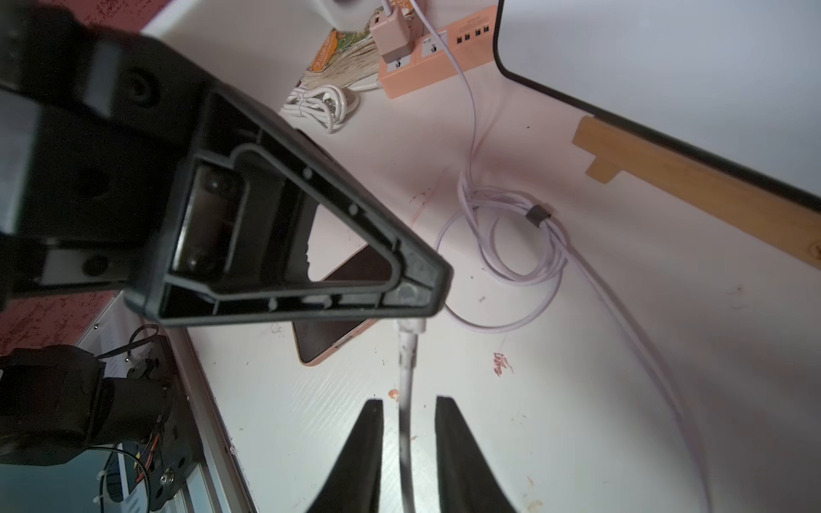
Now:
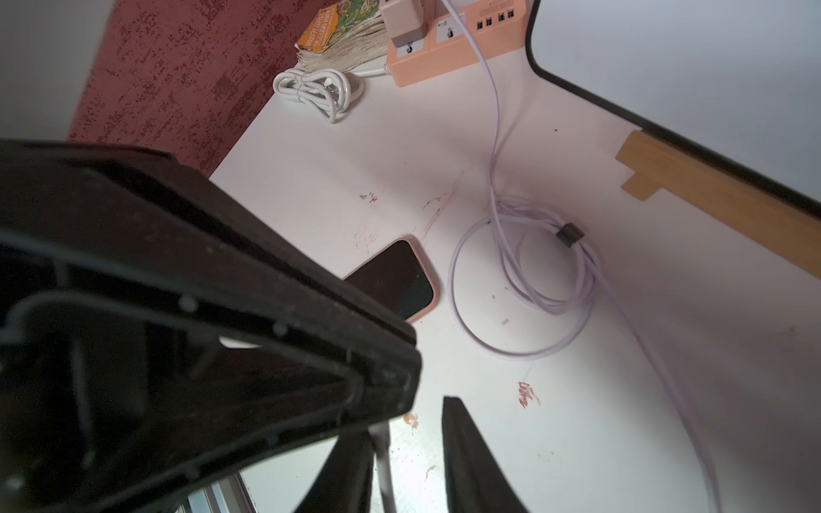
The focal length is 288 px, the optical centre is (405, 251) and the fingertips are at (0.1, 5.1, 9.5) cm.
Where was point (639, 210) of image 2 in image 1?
[602, 192]
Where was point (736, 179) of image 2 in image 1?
[674, 152]
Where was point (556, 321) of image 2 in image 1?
[528, 295]
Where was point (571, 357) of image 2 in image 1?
[542, 327]
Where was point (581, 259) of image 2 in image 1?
[548, 235]
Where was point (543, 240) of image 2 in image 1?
[515, 222]
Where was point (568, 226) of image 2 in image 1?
[536, 207]
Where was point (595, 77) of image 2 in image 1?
[550, 73]
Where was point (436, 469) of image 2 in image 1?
[419, 439]
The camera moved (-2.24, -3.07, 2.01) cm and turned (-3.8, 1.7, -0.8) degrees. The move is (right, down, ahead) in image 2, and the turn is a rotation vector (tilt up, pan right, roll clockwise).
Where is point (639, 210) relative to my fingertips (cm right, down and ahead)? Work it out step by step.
In image 1: (602, 192)
Lens distortion: small
Corrected for the turn = (602, 192) rotated by (3.8, -1.7, 0.8) degrees = (594, 176)
Shift in x = 594 - 639 = -45 px
Pixels from centre = 594 - 405 = 189 px
Depth = (focal length · move right - pixels from centre · move ahead) / shift = (288 · (-2.24) - 189 · 2.01) / (-45) = (-645.12 - 379.89) / (-45) = -1025.01 / (-45) = 22.8 cm
Right of the camera ≈ 18.6 cm
Down from the camera ≈ -3.0 cm
Offset = (right, down, depth) - fingertips = (18.6, -3.0, 22.8) - (0.1, 5.1, 9.5) = (18.5, -8.1, 13.3) cm
Between the fingers? no
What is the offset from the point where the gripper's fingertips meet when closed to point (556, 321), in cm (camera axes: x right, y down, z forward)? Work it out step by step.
In image 1: (528, 295)
Lens distortion: small
Corrected for the turn = (528, 295) rotated by (3.8, -1.7, 0.8) degrees = (517, 277)
Shift in y = 277 - 321 = -44 px
Pixels from centre = 277 - 251 = 26 px
Depth = (focal length · move down - pixels from centre · move ahead) / shift = (288 · (-3.07) - 26 · 2.01) / (-44) = (-884.16 - 52.26) / (-44) = -936.42 / (-44) = 21.3 cm
Right of the camera ≈ 11.2 cm
Down from the camera ≈ 4.8 cm
Offset = (right, down, depth) - fingertips = (11.2, 4.8, 21.3) - (0.1, 5.1, 9.5) = (11.1, -0.3, 11.8) cm
Between the fingers? no
